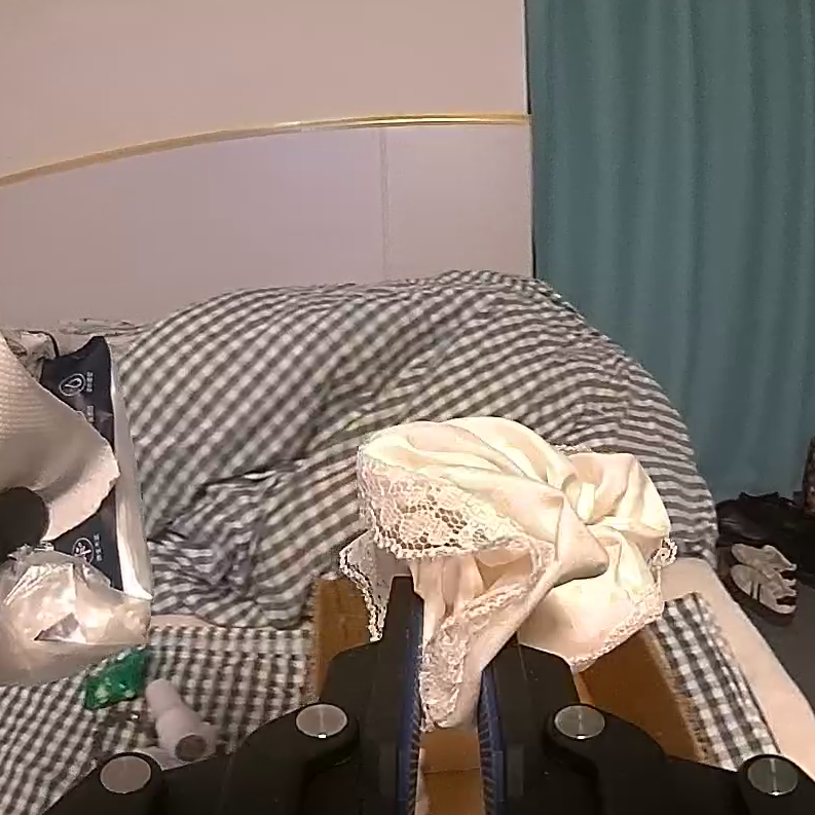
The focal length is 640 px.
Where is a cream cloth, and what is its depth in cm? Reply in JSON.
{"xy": [512, 533], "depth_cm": 11.7}
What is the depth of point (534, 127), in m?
1.300
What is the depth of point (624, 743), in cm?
7.7
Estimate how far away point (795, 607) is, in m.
1.398
